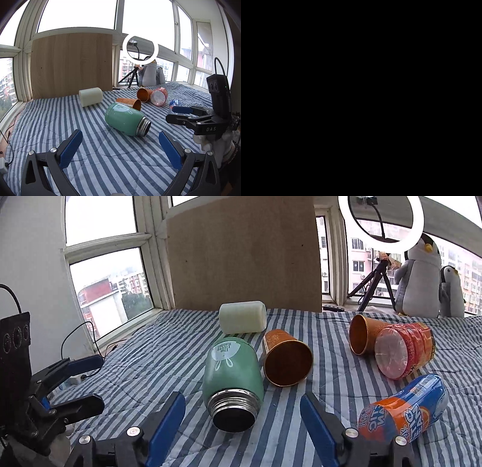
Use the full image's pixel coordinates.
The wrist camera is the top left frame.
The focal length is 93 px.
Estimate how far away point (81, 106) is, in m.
0.392
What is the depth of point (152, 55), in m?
0.578
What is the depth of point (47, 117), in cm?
28.5
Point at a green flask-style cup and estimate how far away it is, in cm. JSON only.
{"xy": [125, 119], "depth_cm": 23.9}
